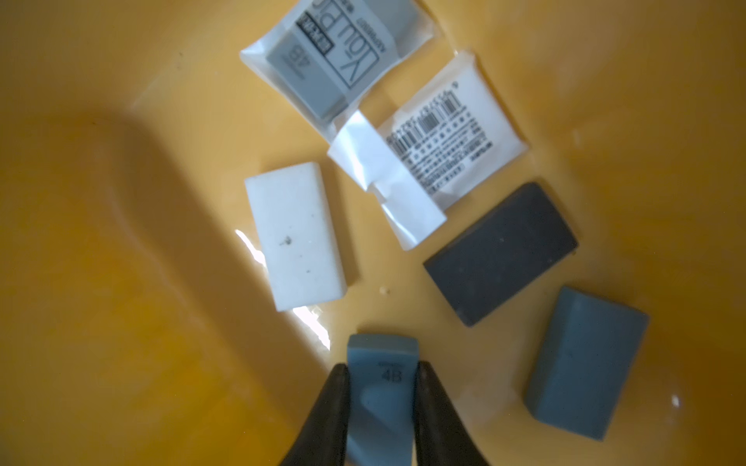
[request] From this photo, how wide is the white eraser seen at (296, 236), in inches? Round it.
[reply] 1 in or so.
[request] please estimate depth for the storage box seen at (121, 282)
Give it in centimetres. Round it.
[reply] About 8 cm from the camera.
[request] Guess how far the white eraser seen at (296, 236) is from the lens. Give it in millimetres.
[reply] The camera is 88 mm from the white eraser seen at (296, 236).
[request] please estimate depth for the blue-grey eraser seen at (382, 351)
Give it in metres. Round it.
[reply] I'd estimate 0.09 m.
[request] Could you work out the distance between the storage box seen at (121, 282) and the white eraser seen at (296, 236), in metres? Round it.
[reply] 0.06 m
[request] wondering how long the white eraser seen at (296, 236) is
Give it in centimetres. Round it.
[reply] Maybe 4 cm.
